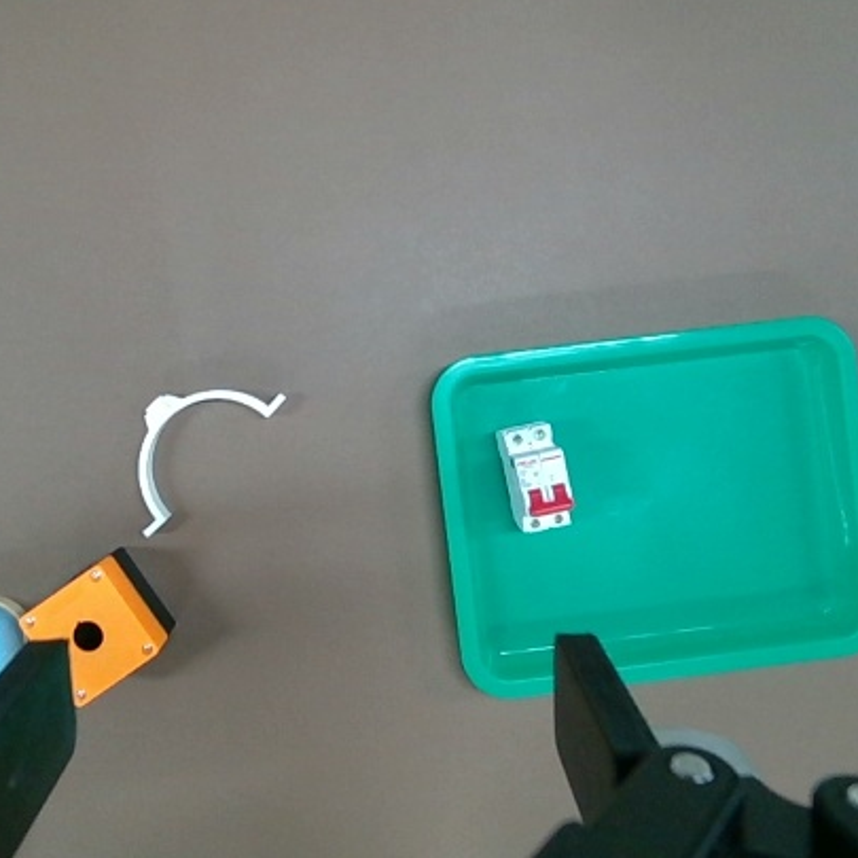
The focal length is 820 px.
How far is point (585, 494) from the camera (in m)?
0.652
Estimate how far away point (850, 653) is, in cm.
63.0
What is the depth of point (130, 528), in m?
0.650
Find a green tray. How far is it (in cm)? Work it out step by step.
Location: (717, 549)
Endpoints: (638, 337), (679, 677)
Span in the image = √((679 - 638)² + (677 - 337)²) = 342 px
Real span ≈ 26.7 cm
Distance = focal length × real span / span in the image = 820 × 26.7 / 342 = 64.0 cm
